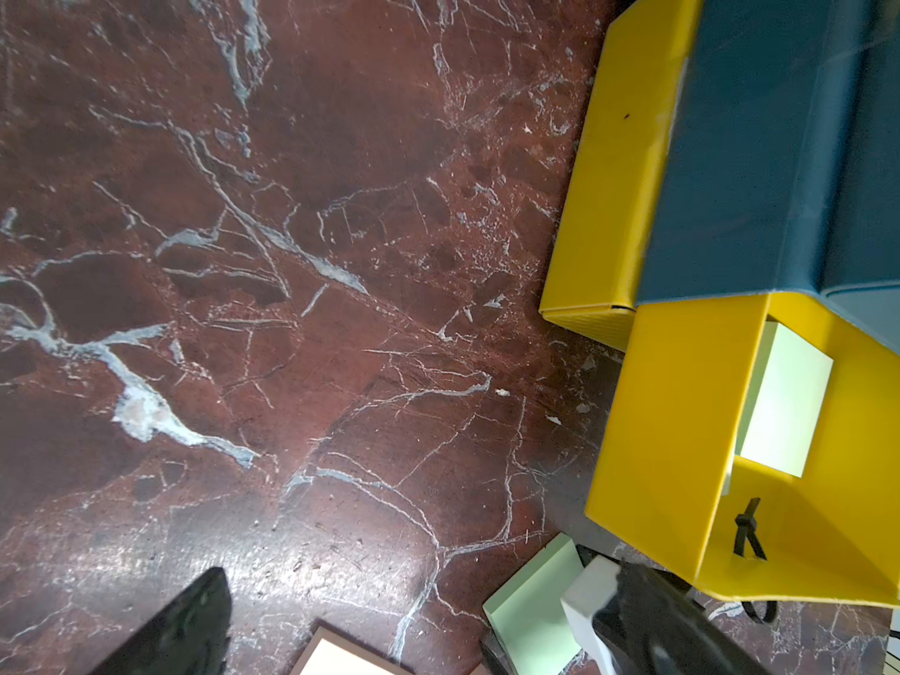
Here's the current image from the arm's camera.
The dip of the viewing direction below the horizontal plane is 63°.
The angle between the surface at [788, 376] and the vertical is 86°.
